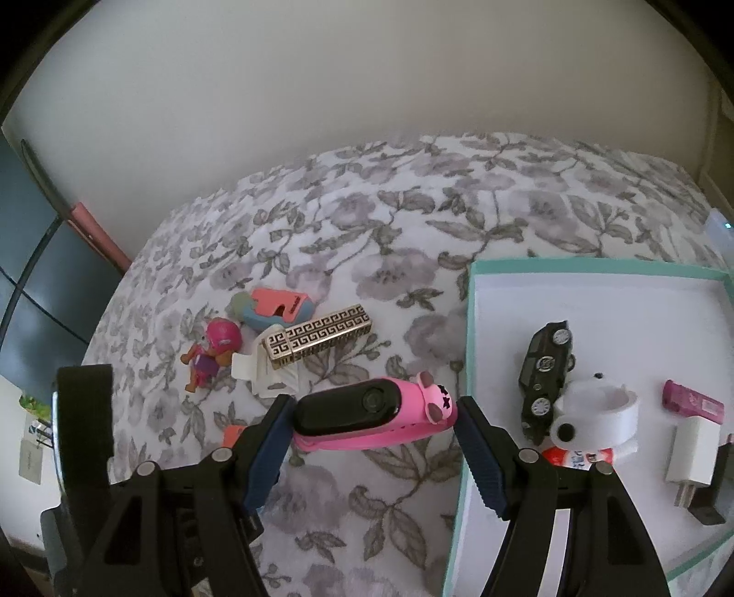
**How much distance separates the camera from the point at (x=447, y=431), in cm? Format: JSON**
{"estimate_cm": 16.5}

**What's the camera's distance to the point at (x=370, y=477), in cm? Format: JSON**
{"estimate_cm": 16.4}

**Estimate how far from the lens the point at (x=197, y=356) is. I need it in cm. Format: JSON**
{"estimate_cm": 23.4}

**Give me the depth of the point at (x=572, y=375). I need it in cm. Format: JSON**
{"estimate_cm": 15.0}

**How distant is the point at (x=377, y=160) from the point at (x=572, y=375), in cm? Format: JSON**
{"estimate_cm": 36.9}

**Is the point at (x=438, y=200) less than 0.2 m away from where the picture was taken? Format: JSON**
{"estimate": false}

